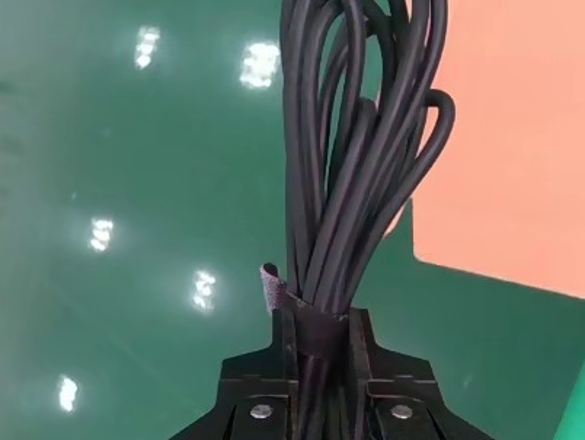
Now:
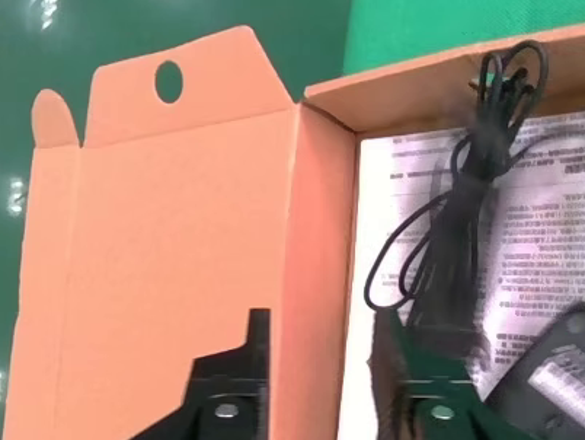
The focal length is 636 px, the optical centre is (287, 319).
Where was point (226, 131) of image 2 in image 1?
out of view
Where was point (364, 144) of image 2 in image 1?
out of view
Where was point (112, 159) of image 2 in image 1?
out of view
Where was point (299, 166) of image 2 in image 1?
out of view
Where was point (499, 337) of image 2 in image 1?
out of view
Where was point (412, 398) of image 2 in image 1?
on the gripper
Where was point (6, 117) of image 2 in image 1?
out of view
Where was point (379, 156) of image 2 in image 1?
out of view
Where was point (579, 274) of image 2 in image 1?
out of view
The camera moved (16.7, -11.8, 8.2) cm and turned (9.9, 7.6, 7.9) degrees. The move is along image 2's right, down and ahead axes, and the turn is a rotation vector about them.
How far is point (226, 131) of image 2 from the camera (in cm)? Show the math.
Match in image 1: out of view, so can't triangulate
Depth by eye ≈ 34.8 cm
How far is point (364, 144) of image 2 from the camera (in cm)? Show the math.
Match in image 1: out of view, so can't triangulate
Depth by eye ≈ 31.8 cm
